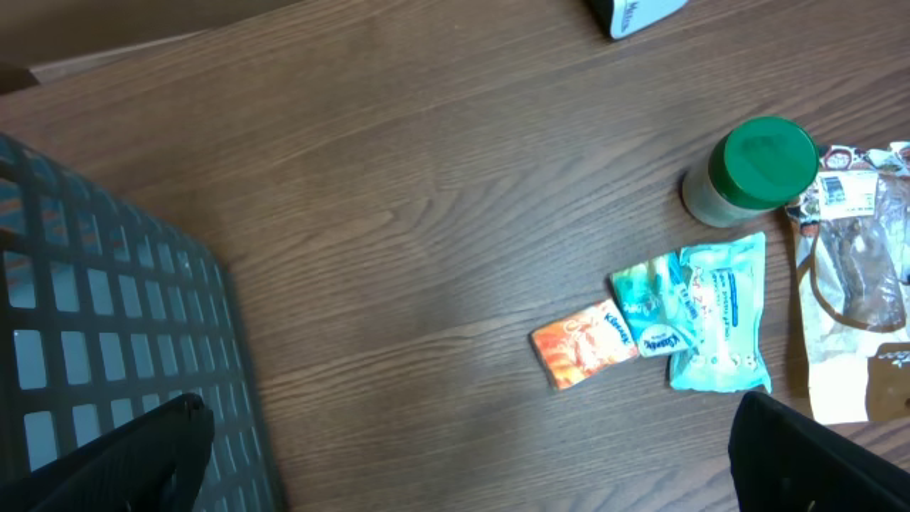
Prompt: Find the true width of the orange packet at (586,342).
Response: ~4.8 centimeters

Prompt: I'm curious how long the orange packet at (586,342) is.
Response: ~7.3 centimeters

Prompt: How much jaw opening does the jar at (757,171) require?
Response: ~6.3 centimeters

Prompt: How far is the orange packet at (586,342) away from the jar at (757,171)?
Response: ~17.7 centimeters

